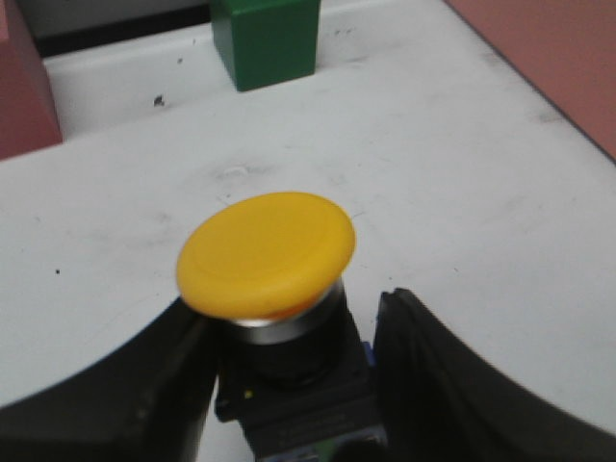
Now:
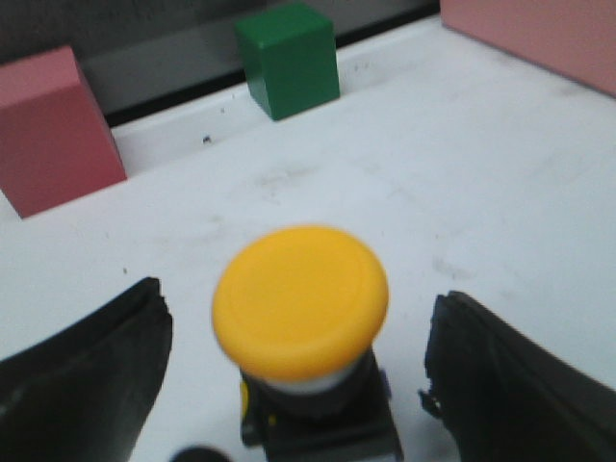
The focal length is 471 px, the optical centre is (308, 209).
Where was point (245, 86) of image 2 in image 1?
[209, 29]
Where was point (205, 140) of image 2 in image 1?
[157, 101]
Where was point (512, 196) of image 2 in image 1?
[468, 243]
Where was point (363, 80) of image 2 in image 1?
[342, 51]
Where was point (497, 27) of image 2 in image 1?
[493, 21]
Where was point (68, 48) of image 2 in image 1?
out of view
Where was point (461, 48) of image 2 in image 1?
[451, 31]
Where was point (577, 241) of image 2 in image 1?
[518, 308]
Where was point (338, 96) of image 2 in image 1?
[312, 71]
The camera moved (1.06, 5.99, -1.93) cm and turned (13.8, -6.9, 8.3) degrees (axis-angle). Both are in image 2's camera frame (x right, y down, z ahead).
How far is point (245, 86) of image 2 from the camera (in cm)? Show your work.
Match in image 1: (209, 29)
Lens distortion: small
Corrected for the turn = (209, 29) rotated by (-13.8, 6.9, -8.3) degrees = (256, 163)
Parallax in y = 163 - 86 = 77 px
Pixels from centre = 163 - 209 = -46 px
Depth = (focal length * move down - pixels from centre * move ahead) / parallax = (471 * 5.99 - (-46) * (-1.93)) / 77 = (2821.29 - 88.78) / 77 = 2732.51 / 77 = 35.5 cm
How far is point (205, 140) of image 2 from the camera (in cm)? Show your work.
Match in image 1: (157, 101)
Lens distortion: small
Corrected for the turn = (157, 101) rotated by (-13.8, 6.9, -8.3) degrees = (215, 235)
Parallax in y = 235 - 140 = 95 px
Pixels from centre = 235 - 209 = 26 px
Depth = (focal length * move down - pixels from centre * move ahead) / parallax = (471 * 5.99 - 26 * (-1.93)) / 95 = (2821.29 - (-50.18)) / 95 = 2871.47 / 95 = 30.2 cm
